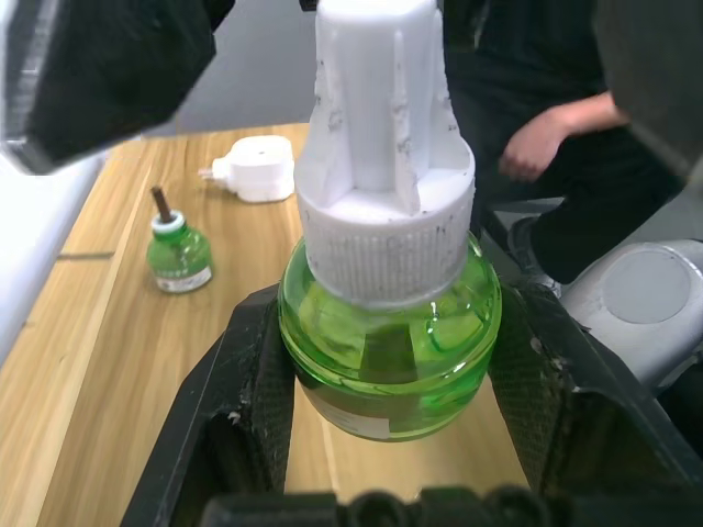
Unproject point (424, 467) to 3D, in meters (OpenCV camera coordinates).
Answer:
(0.036, 0.099, 0.207)

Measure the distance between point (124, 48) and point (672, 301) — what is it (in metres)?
0.345

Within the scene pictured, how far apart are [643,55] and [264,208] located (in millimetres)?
347

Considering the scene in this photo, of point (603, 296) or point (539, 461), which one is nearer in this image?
point (539, 461)

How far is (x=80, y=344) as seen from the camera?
0.913 ft

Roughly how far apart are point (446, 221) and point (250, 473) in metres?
0.046

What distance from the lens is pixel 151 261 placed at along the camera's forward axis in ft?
0.995

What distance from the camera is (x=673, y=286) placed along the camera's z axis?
29.0 cm

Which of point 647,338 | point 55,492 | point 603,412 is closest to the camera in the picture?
point 603,412

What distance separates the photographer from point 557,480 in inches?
2.54

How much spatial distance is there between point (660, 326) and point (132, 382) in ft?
1.142

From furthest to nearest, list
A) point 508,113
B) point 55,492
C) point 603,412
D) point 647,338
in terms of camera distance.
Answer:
point 508,113 → point 647,338 → point 55,492 → point 603,412

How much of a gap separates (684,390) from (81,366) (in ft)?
1.328

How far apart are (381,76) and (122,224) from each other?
1.282 feet

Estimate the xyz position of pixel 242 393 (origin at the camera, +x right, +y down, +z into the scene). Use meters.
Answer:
(-0.015, 0.018, 0.061)

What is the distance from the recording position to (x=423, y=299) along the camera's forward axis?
6.4 centimetres

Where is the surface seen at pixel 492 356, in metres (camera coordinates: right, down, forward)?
(0.028, 0.018, 0.084)

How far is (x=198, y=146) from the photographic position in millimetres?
494

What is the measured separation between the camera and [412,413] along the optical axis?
0.072m

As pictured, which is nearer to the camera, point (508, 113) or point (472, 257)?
point (472, 257)

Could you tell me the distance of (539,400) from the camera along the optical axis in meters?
0.065

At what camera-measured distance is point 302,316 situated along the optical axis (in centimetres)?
7.1

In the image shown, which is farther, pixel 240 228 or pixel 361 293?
pixel 240 228
